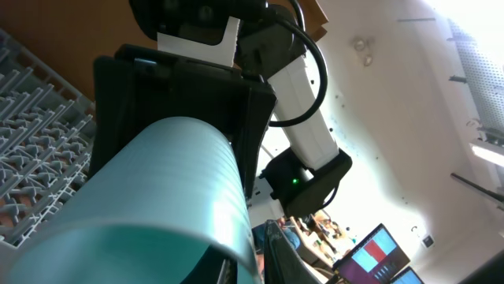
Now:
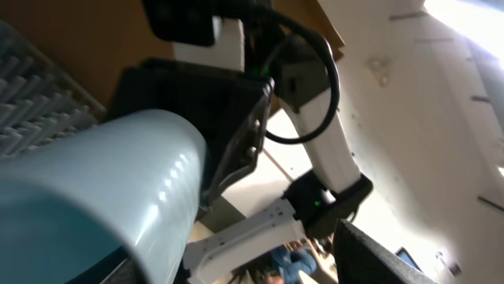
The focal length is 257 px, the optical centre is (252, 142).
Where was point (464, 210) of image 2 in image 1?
[439, 186]
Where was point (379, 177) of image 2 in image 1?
[361, 156]
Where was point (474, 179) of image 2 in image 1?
[449, 157]
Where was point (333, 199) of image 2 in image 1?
[311, 177]
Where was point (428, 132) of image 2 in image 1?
[408, 112]
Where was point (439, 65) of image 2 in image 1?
[421, 45]
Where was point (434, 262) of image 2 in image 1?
[410, 235]
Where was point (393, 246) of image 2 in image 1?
[373, 222]
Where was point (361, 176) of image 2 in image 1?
[339, 151]
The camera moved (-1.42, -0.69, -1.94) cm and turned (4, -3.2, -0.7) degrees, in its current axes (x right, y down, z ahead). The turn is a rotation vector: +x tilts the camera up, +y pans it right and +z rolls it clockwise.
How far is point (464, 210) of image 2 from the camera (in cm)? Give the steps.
In image 1: (439, 186)
Lens distortion: small
Without the rotation = (439, 186) rotated by (-4, 3.2, 0.7) degrees = (464, 210)
Disparity in x = 464 - 464 = 0 px, too small to triangulate
Depth ≈ 325.6 cm
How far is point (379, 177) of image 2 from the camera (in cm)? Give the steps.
In image 1: (361, 156)
Lens distortion: small
Without the rotation = (361, 156) rotated by (-4, 3.2, 0.7) degrees = (379, 176)
Disparity in y = 176 - 177 = -1 px, too small to triangulate
Depth ≈ 296.0 cm
